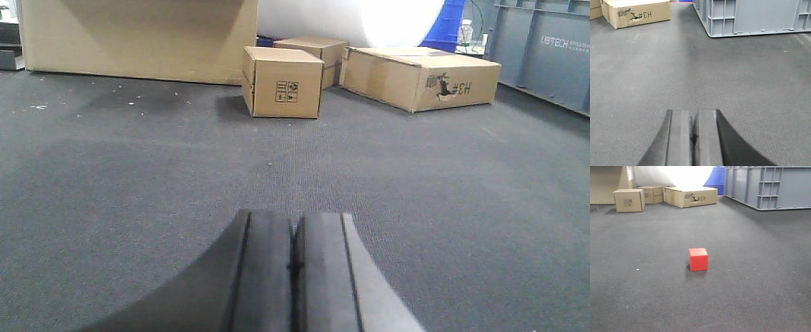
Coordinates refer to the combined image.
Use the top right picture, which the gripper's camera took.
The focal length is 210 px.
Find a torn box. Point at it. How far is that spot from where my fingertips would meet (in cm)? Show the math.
Where the fingertips would meet: at (692, 118), depth ≈ 12.0 cm
Torn box: at (635, 11), depth ≈ 89.0 cm
Ahead = object depth - fingertip depth = 89.0 - 12.0 = 77.0 cm
Right of the fingertips ≈ -23.7 cm
Down from the fingertips ≈ -26.0 cm
Distance = √(ahead² + right² + down²) = √(77.0² + (-23.7)² + (-26.0)²) = 84.7 cm
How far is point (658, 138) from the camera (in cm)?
8.8
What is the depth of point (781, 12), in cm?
74.1
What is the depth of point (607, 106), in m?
0.441
